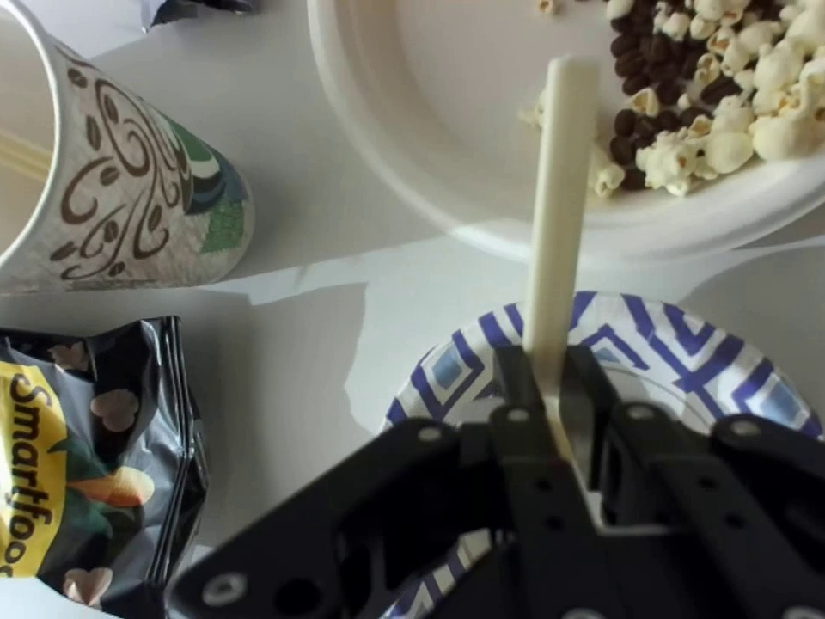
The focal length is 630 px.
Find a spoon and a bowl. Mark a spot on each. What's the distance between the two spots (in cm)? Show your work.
Spoon: at (563, 171), depth ≈ 14.7 cm
Bowl: at (739, 370), depth ≈ 18.9 cm
Gap across the image ≈ 7.9 cm
Depth gap = 18.9 − 14.7 = 4.2 cm
Distance = √(gap across the image² + depth gap²) = √(7.9² + 4.2²) = 8.9 cm
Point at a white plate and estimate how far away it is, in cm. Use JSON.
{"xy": [430, 111], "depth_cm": 25.3}
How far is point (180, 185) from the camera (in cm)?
21.4
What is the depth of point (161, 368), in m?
0.261
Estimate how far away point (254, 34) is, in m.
0.279
